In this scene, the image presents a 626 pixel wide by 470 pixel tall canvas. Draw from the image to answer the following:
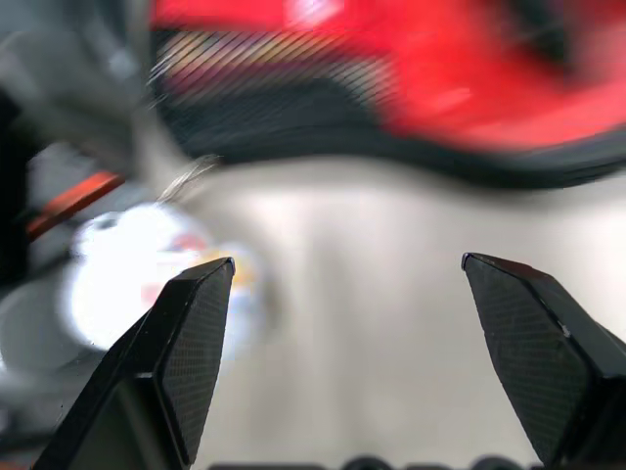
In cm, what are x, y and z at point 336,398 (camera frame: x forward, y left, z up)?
(15.5, -1.2, -6.6)

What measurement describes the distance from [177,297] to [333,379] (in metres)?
0.103

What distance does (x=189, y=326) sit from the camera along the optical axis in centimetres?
7.0

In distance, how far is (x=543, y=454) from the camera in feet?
0.232

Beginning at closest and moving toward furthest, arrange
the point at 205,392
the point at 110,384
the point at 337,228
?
the point at 110,384
the point at 205,392
the point at 337,228

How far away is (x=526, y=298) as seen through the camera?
7.5cm

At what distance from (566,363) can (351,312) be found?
0.109 m

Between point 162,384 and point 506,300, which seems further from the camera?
point 506,300

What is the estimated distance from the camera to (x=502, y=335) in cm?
8.5

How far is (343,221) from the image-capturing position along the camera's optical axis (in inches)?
7.17

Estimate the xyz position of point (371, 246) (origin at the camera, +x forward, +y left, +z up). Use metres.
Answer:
(0.178, -0.029, -0.005)

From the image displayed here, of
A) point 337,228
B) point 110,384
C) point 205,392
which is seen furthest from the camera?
point 337,228

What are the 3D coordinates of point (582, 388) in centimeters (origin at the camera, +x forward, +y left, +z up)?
(6.0, -4.3, -2.4)

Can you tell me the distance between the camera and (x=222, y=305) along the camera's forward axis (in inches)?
3.74

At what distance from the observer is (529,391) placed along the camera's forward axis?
0.243 ft

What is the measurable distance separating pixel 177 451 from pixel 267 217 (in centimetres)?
12.2

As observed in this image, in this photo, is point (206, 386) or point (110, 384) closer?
point (110, 384)

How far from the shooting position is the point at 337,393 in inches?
6.11

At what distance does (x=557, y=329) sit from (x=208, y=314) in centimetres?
6.6

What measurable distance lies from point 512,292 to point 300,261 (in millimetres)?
107

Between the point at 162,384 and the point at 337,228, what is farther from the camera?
the point at 337,228

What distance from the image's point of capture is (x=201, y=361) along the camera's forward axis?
76 millimetres

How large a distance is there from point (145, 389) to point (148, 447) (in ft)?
0.043
